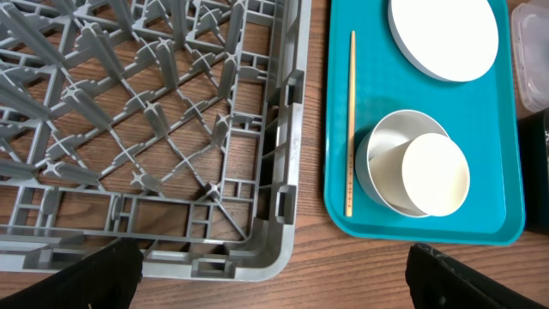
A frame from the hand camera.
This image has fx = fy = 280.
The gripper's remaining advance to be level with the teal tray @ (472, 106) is 33 centimetres.
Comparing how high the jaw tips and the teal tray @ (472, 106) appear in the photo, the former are lower.
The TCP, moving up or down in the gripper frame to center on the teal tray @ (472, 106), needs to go 4 centimetres down.
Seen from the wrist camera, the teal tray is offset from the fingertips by 29 centimetres to the right.
